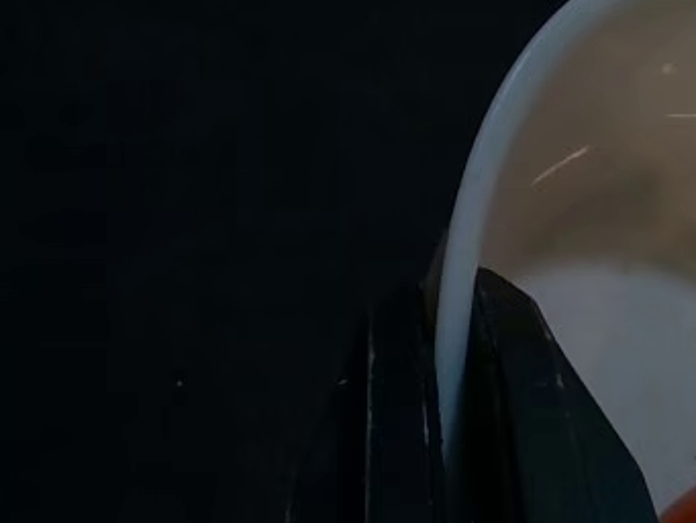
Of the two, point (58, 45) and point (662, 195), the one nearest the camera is point (662, 195).
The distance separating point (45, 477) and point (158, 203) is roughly 10.0 inches.
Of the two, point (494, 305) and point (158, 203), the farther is point (158, 203).
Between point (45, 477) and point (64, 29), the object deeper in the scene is point (64, 29).
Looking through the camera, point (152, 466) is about 27.4 inches away.
